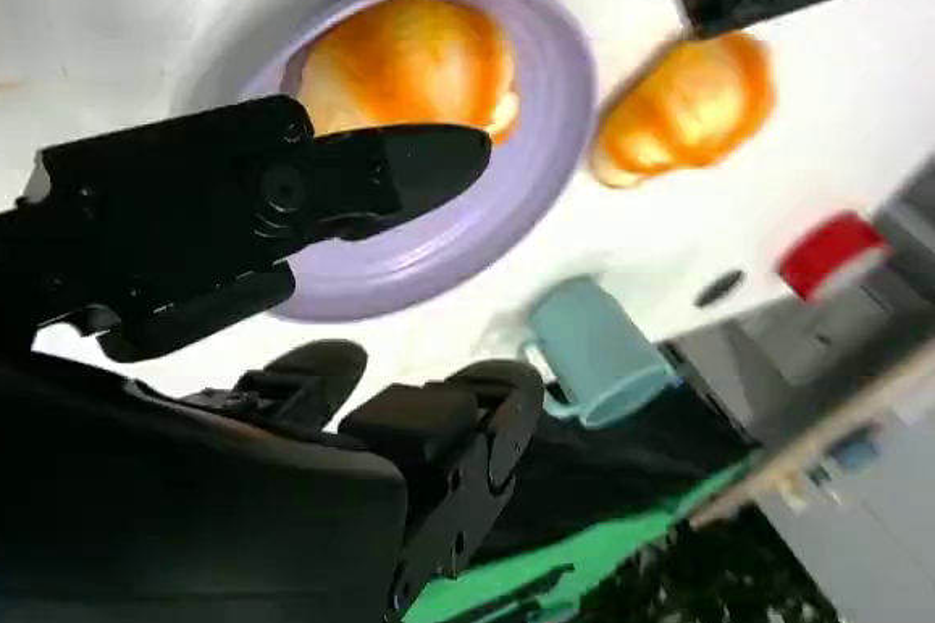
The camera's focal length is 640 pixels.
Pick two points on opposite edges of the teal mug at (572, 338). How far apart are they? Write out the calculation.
True span ≈ 11.9 cm
Opposite edges: (540, 296), (631, 414)
Apparent span = √((631 − 540)² + (414 − 296)²) = 149 px
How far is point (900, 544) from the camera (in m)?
1.77
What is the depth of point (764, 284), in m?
0.70
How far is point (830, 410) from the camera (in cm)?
177.8
